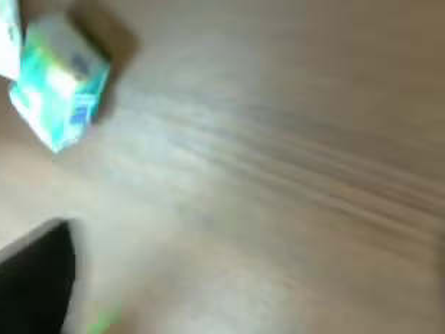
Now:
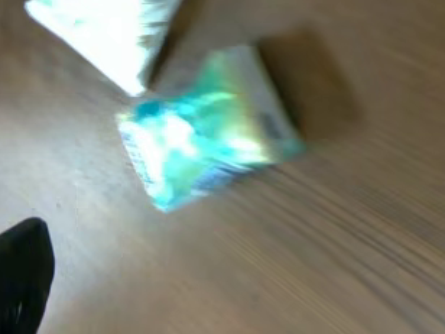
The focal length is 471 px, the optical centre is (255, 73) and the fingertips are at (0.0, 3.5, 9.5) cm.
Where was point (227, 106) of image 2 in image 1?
[44, 56]
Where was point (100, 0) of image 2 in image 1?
out of view
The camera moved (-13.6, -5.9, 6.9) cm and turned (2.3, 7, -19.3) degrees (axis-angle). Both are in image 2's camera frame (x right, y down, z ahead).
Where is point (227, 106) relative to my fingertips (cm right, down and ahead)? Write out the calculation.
Same point in image 1: (44, 56)
Lens distortion: small
With the camera's turn undone = (44, 56) rotated by (-2.3, -7, 19.3) degrees = (-12, -9)
Disparity in x = -12 - 227 = -239 px
Pixels from centre = -12 - 255 = -267 px
Depth = (focal length × move right - pixels from centre × move ahead) / disparity = (471 × (-13.6) - (-267) × 6.9) / (-239) = (-6405.6 - (-1842.3)) / (-239) = -4563.3 / (-239) = 19.1 cm
Right of the camera = (x - centre x) × depth / focal length = (227 - 255) × 19.1 / 471 = -1.1 cm
Down from the camera = (y - centre y) × depth / focal length = (106 - 73) × 19.1 / 471 = 1.3 cm
Offset = (right, down, depth) - fingertips = (-1.1, 1.3, 19.1) - (0.0, 3.5, 9.5) = (-1.1, -2.2, 9.6) cm
Would closing now pinch that exact spot? no
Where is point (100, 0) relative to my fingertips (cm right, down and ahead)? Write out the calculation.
Same point in image 1: out of view, so can't triangulate
Estimated depth ≈ 21.3 cm
Right of the camera = (x - centre x) × depth / focal length = (100 - 255) × 21.3 / 471 = -7.0 cm
Down from the camera = (y - centre y) × depth / focal length = (0 - 73) × 21.3 / 471 = -3.3 cm
Offset = (right, down, depth) - fingertips = (-7.0, -3.3, 21.3) - (0.0, 3.5, 9.5) = (-7.0, -6.8, 11.8) cm
Would closing now pinch that exact spot? no
